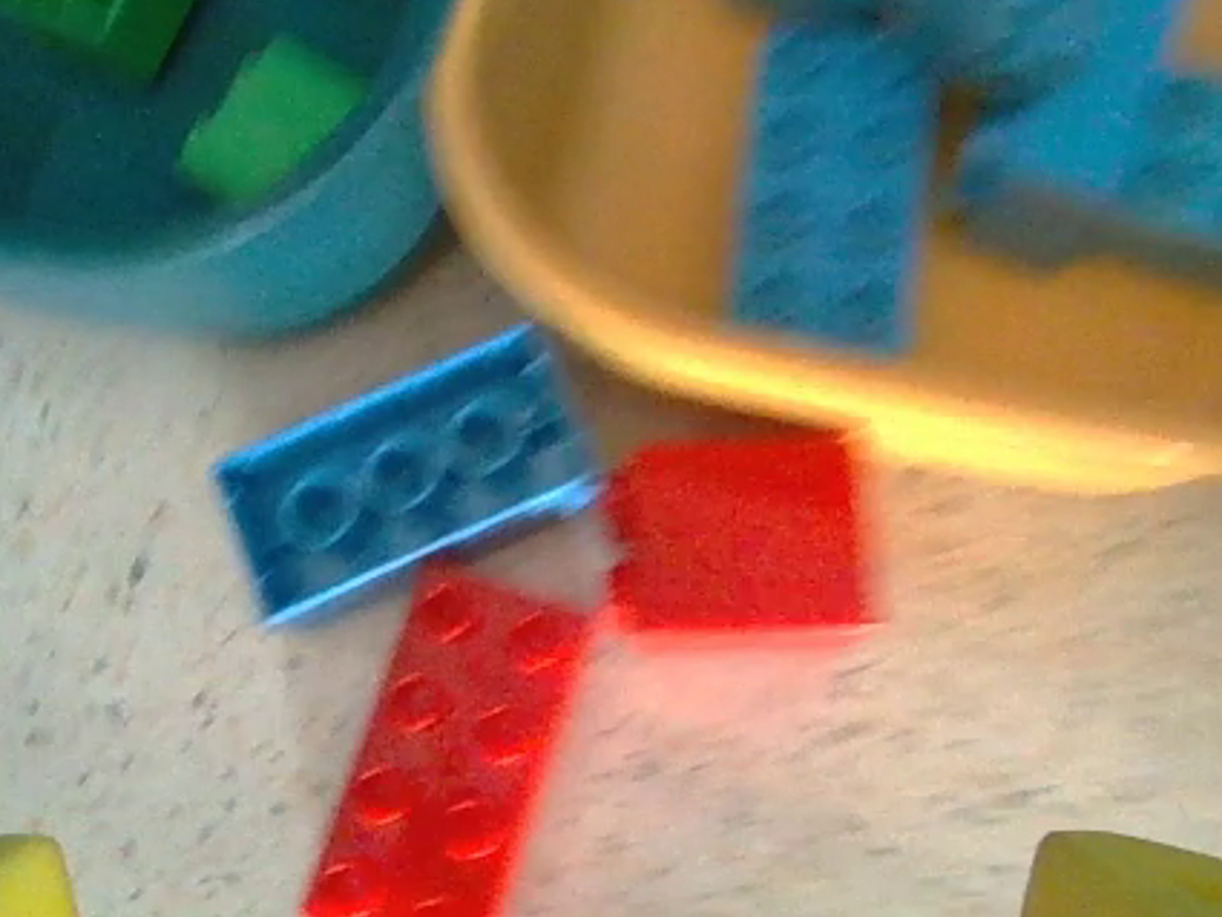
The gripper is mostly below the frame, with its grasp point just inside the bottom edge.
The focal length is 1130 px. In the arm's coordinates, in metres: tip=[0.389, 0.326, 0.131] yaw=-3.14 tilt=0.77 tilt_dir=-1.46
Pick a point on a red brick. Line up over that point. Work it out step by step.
Red brick: pixel (449, 771)
Going straight down, the gripper lands at: (613, 855)
Offset right in the picture ≈ -0.026 m
Offset up in the picture ≈ 0.014 m
Picture right, in the arm's axes = (cos(yaw), sin(yaw)) = (cos(-3.14), sin(-3.14)) = (-1.000, -0.002)
Picture up, in the arm's axes = (-sin(yaw), cos(yaw)) = (0.002, -1.000)
Move = offset right × picture right + offset up × picture up = -0.026 × (-1.000, -0.002) + 0.014 × (0.002, -1.000) = (0.026, -0.014) m
Target = tip + move = (0.389, 0.326) + (0.026, -0.014) = (0.415, 0.312) m
Distance to move = √(0.026² + (-0.014)²) = 0.030 m
Lined up already (within 0.02 m)? 0.030 ≥ 0.02, so no
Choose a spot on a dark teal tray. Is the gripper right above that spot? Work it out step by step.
Dark teal tray: pixel (127, 263)
Going straight down, the gripper lands at: (613, 855)
Offset right in the picture ≈ -0.065 m
Offset up in the picture ≈ 0.084 m
Picture right, in the arm's axes = (cos(yaw), sin(yaw)) = (cos(-3.14), sin(-3.14)) = (-1.000, -0.002)
Picture up, in the arm's axes = (-sin(yaw), cos(yaw)) = (0.002, -1.000)
Move = offset right × picture right + offset up × picture up = -0.065 × (-1.000, -0.002) + 0.084 × (0.002, -1.000) = (0.065, -0.084) m
Target = tip + move = (0.389, 0.326) + (0.065, -0.084) = (0.454, 0.242) m
Distance to move = √(0.065² + (-0.084)²) = 0.106 m
Lined up (within 0.02 m)? 0.106 ≥ 0.02, so no
